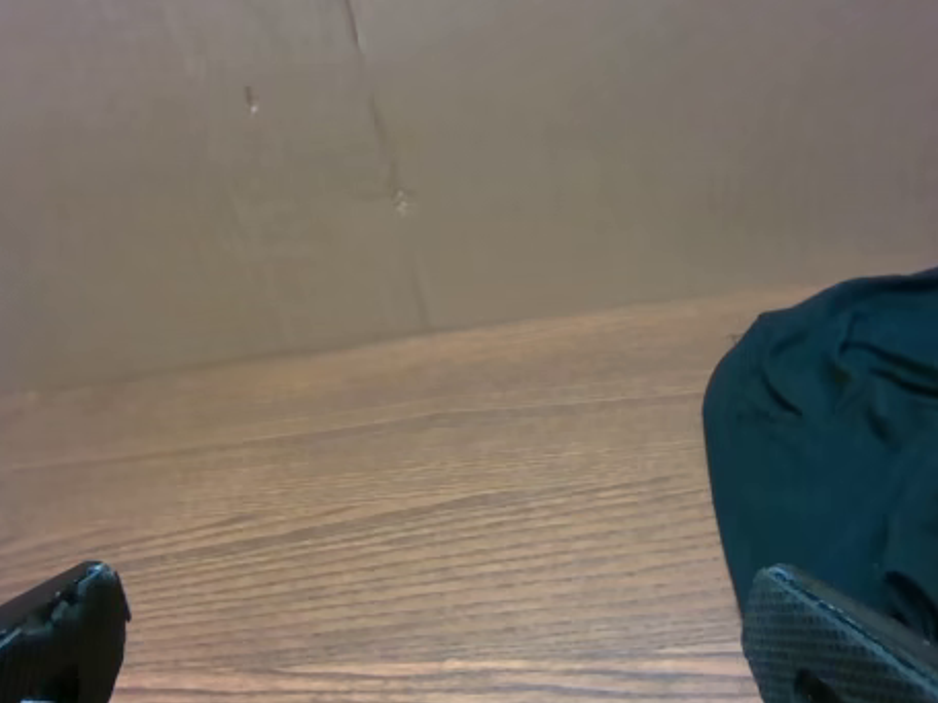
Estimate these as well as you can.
[request] The black cloth seen at (904, 391), relative to the gripper: left side or right side?
[reply] right
[request] How much approach distance remains between the fingertips and the black cloth seen at (904, 391), in m?
[reply] Approximately 0.285 m.
